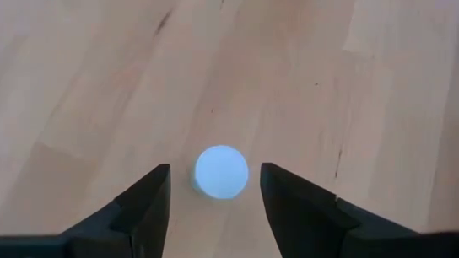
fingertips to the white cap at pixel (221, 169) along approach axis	24 mm.
